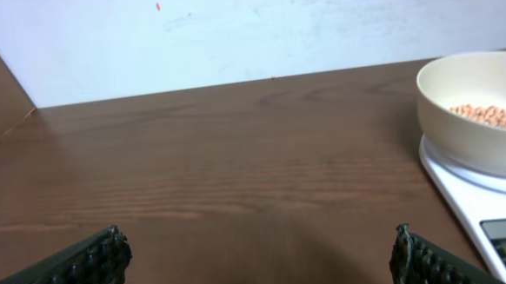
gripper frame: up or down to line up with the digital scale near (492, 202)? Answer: down
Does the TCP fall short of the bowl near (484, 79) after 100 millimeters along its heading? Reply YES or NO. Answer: YES
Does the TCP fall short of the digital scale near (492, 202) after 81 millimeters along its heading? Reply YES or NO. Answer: YES
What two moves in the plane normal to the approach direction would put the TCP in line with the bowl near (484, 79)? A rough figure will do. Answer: 259 millimeters to the right, then 1 millimeter up
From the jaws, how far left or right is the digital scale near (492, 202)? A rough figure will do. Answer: 212 millimeters to the right
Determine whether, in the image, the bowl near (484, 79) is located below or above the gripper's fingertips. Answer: above
